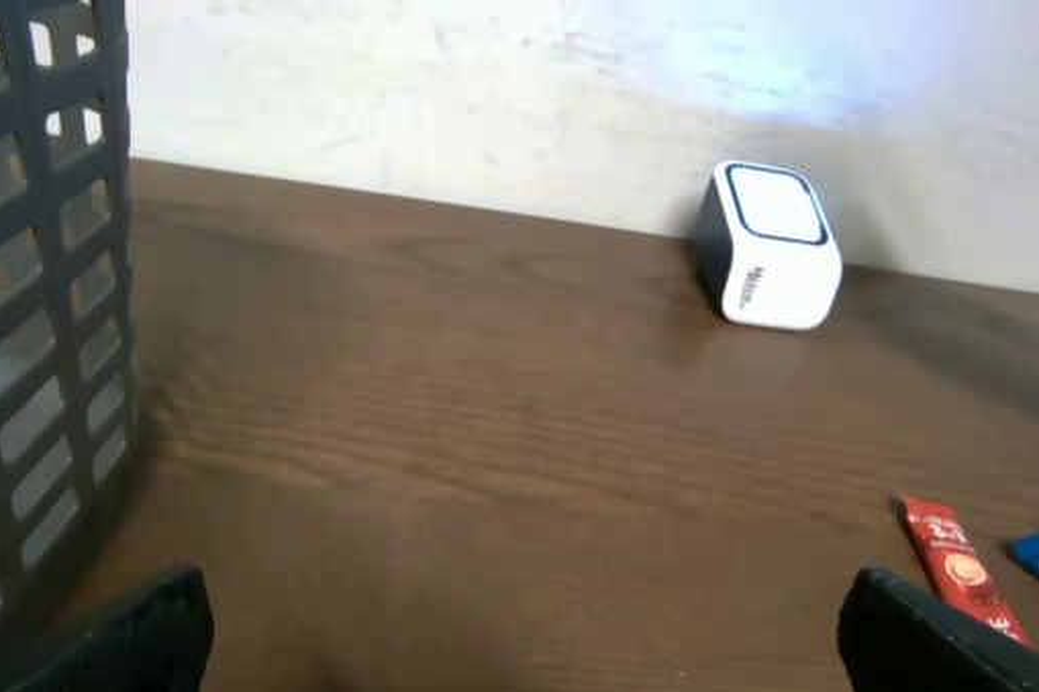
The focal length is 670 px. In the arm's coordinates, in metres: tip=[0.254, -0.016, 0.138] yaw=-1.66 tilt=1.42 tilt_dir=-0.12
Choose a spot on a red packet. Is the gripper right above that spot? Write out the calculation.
Red packet: at (958, 574)
Where the gripper would land: below the picture
Offset right in the picture: about 0.238 m
Offset up in the picture: about 0.143 m
Picture right, in the arm's axes = (cos(yaw), sin(yaw)) = (cos(-1.66), sin(-1.66)) = (-0.089, -0.996)
Picture up, in the arm's axes = (-sin(yaw), cos(yaw)) = (0.996, -0.089)
Move = offset right * picture right + offset up * picture up = 0.238 * (-0.089, -0.996) + 0.143 * (0.996, -0.089) = (0.121, -0.250) m
Target = tip + move = (0.254, -0.016) + (0.121, -0.250) = (0.375, -0.266) m
Distance to move = sqrt(0.121^2 + (-0.250)^2) = 0.278 m
Lined up (within 0.02 m)? 0.278 >= 0.02, so no
